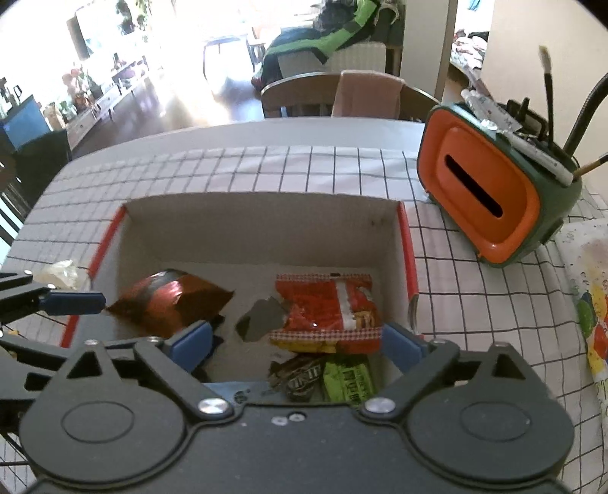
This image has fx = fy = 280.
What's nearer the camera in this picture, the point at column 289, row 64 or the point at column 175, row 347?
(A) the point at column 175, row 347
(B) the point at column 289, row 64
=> A
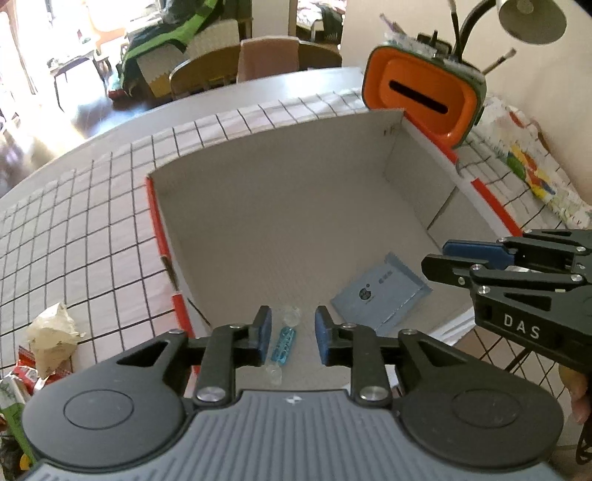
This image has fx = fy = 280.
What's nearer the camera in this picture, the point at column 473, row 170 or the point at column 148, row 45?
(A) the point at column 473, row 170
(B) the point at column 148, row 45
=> A
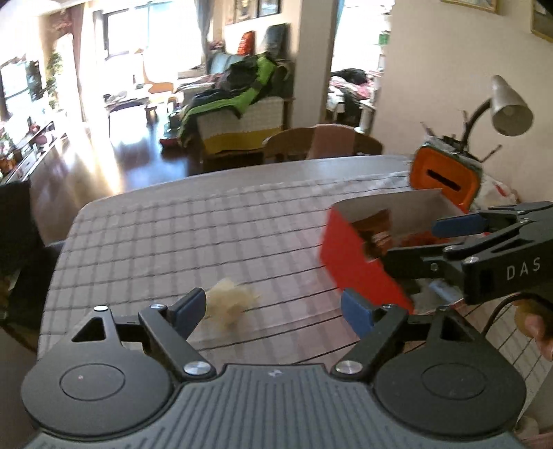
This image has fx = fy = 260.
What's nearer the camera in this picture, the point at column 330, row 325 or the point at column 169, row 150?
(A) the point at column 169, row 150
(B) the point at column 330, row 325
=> B
